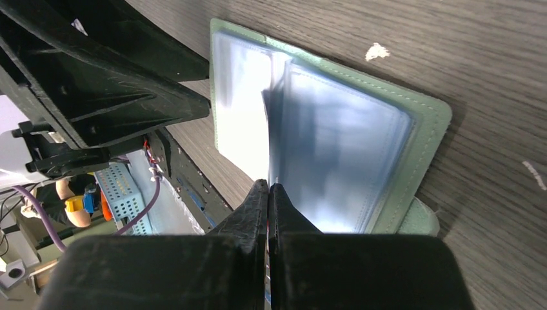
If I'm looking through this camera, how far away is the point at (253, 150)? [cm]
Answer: 19.3
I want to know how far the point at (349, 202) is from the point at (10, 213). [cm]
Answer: 88.5
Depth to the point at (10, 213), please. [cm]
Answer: 68.1
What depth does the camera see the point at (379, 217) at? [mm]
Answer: 125
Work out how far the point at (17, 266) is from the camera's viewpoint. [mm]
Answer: 719
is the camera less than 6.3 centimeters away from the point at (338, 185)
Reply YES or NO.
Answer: NO
